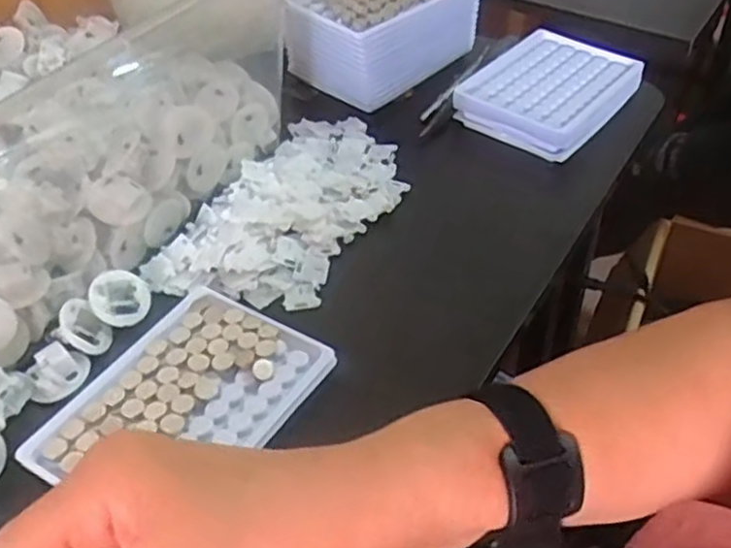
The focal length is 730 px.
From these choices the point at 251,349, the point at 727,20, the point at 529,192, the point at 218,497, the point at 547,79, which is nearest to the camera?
the point at 218,497

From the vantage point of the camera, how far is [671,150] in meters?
0.972

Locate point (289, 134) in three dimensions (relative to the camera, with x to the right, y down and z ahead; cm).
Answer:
(-5.5, -10.5, 56.2)

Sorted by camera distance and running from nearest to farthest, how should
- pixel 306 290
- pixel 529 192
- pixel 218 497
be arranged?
1. pixel 218 497
2. pixel 306 290
3. pixel 529 192

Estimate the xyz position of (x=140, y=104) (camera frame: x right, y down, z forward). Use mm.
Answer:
(-134, -103, 465)

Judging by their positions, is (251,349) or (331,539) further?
(251,349)

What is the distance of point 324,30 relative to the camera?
0.552 metres

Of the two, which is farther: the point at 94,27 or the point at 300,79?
the point at 300,79

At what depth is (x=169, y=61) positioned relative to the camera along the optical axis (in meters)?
0.516

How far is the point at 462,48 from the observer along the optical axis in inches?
24.59

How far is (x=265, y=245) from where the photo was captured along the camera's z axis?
46.5cm

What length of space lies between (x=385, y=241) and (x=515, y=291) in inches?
3.58

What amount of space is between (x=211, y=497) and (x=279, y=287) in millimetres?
233

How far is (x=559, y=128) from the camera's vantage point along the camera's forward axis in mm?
512

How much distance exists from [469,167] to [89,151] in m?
0.251

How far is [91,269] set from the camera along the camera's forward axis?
0.450 m

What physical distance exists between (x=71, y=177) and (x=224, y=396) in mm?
171

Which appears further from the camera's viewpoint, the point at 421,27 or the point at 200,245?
the point at 421,27

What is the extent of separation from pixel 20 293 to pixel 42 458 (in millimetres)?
92

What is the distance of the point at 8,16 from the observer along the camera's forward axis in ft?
2.082

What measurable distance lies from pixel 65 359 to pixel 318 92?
1.020 ft

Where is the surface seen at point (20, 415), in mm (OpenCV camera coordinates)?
(-176, 74, 401)

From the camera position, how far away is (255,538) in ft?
0.753
